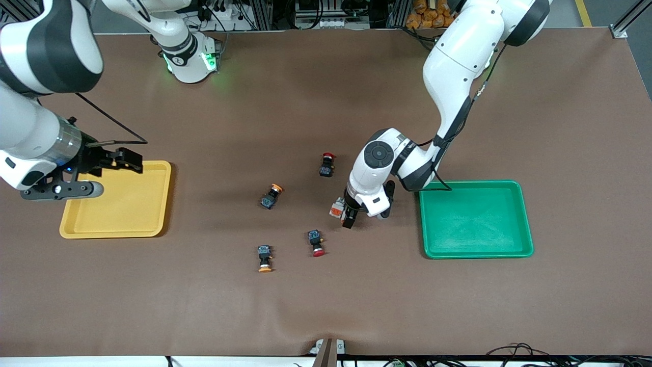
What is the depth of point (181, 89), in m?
1.278
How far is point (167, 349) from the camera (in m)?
0.959
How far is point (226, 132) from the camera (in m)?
1.200
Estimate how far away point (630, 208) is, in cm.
108.0
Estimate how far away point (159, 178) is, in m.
1.137
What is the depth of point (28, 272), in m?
1.041
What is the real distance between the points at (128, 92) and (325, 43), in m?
0.785
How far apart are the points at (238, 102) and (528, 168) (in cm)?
106.2
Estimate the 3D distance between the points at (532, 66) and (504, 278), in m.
0.829
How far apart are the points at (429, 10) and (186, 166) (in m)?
1.836
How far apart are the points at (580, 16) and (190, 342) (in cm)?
313.4
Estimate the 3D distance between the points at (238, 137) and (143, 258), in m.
0.501
